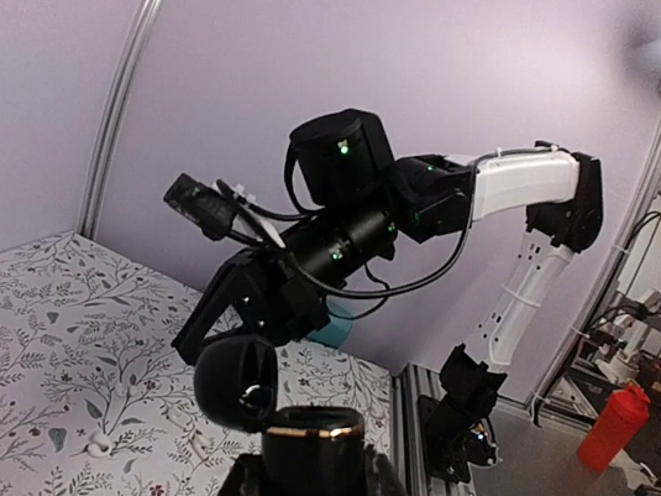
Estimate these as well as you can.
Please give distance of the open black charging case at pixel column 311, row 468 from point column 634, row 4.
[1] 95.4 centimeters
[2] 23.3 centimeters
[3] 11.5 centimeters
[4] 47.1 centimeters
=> [1]
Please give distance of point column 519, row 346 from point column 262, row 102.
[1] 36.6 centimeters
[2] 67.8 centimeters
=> [2]
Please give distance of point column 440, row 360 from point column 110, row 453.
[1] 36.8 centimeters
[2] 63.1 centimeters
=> [2]
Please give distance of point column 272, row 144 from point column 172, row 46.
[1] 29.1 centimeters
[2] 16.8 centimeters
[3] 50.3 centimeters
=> [1]
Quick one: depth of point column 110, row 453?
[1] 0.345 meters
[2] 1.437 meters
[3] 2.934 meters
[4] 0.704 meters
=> [1]
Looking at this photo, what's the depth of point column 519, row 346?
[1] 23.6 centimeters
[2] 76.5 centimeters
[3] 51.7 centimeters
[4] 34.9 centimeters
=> [2]
